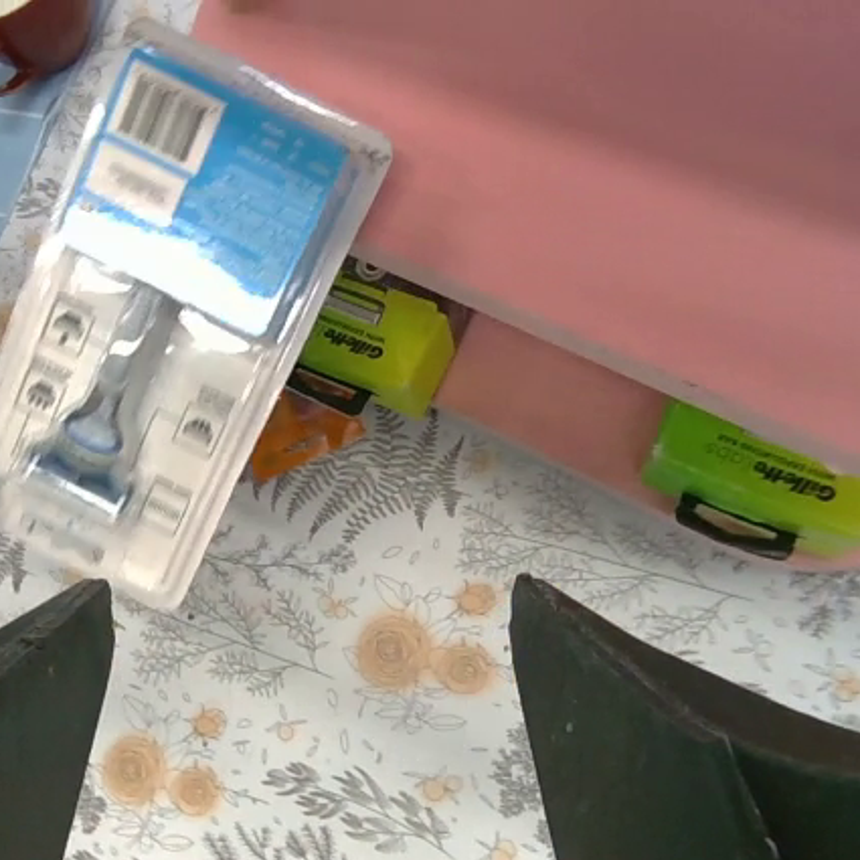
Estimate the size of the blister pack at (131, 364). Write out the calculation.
True span: about 18.7 cm
Edges: (43, 551), (268, 78)
Span in the image = sqrt((268 - 43)^2 + (551 - 78)^2) = 524 px
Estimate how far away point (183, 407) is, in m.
0.283
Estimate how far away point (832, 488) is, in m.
0.343
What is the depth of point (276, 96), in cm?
25.7
